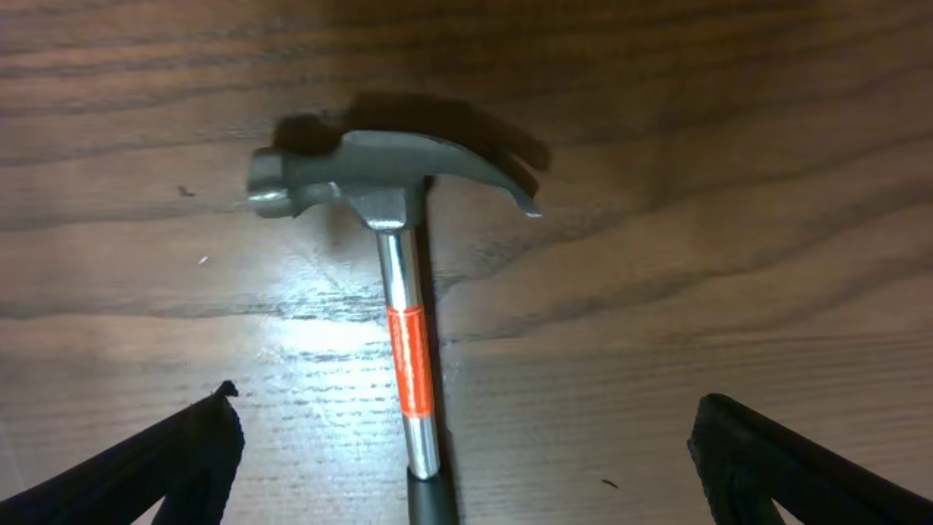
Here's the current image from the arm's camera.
- fingertip distance (the hammer at (368, 175)): 0.058 metres
